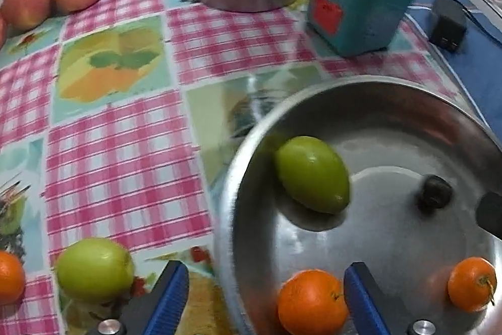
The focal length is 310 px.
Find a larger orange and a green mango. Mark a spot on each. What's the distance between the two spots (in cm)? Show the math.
Larger orange: pixel (312, 311), depth ≈ 14.4 cm
Green mango: pixel (312, 175), depth ≈ 17.7 cm
Gap across the image ≈ 6.8 cm
Depth gap = 17.7 − 14.4 = 3.3 cm
Distance = √(gap across the image² + depth gap²) = √(6.8² + 3.3²) = 7.6 cm
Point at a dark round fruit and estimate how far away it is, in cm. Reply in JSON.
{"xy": [435, 192], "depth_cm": 19.1}
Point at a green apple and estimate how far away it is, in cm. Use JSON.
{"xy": [94, 268], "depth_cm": 14.5}
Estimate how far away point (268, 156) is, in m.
0.191
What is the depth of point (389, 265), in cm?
18.9
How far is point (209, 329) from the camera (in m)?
0.168
